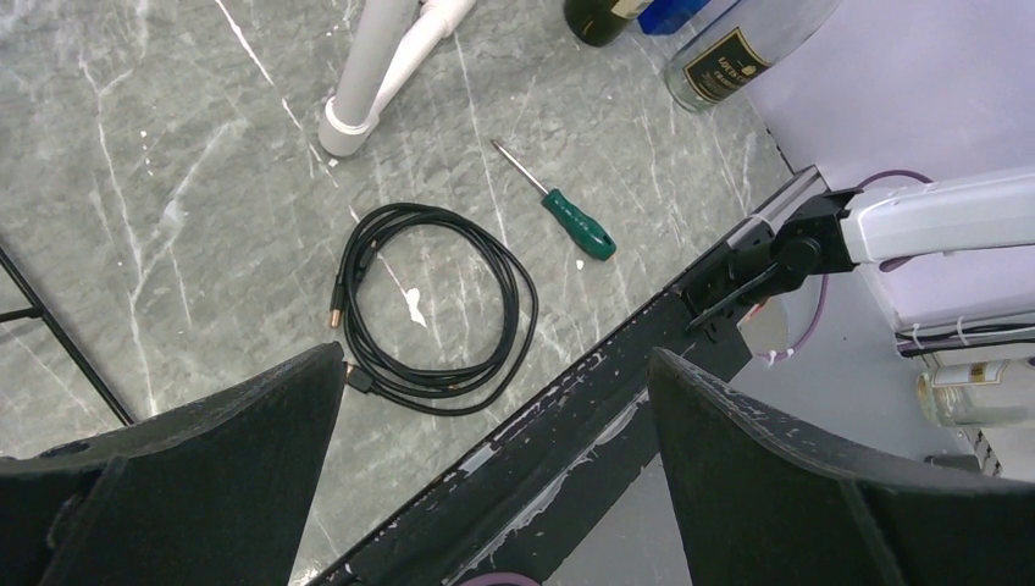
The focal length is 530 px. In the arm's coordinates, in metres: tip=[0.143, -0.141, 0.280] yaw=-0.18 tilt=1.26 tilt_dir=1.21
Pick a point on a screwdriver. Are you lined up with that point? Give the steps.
Screwdriver: at (591, 237)
Where the gripper would land if lowered vertically: (326, 425)
Error right in the picture ≈ 0.220 m
Error up in the picture ≈ 0.185 m
Picture right, in the arm's axes = (cos(yaw), sin(yaw)) = (cos(-0.18), sin(-0.18)) = (0.984, -0.179)
Picture up, in the arm's axes = (-sin(yaw), cos(yaw)) = (0.179, 0.984)
Move = error right * picture right + error up * picture up = 0.220 * (0.984, -0.179) + 0.185 * (0.179, 0.984) = (0.250, 0.143) m
Goal = tip + move = (0.143, -0.141) + (0.250, 0.143) = (0.393, 0.002) m
Distance to move = sqrt(0.250^2 + 0.143^2) = 0.288 m
Lined up (within 0.02 m)? 0.288 >= 0.02, so no
